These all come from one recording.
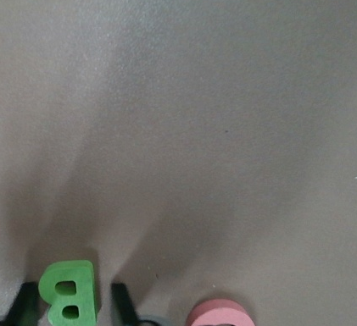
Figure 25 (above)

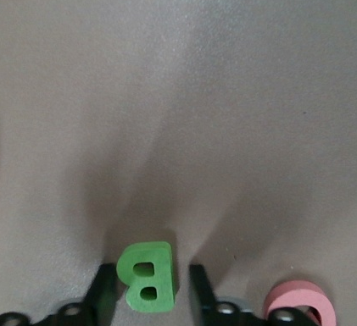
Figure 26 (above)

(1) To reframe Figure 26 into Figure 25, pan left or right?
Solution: right
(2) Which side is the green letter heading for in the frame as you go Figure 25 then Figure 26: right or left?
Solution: right
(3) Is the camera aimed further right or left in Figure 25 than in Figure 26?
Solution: right
